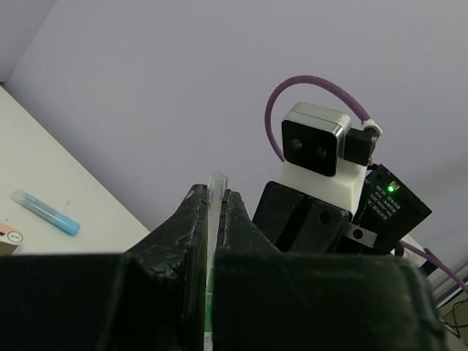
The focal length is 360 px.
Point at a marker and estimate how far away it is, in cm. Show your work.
Pixel: (60, 220)
Opposite edges: (15, 192), (77, 231)
Span in pixels = √((77 − 15)² + (231 − 192)²) = 73 px
True span ≈ 12.0 cm
Depth = focal length × true span ÷ span in pixels = 360 × 12.0 ÷ 73 = 59.2 cm
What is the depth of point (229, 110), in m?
0.740
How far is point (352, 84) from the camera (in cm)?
68.1
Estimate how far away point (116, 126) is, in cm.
80.0
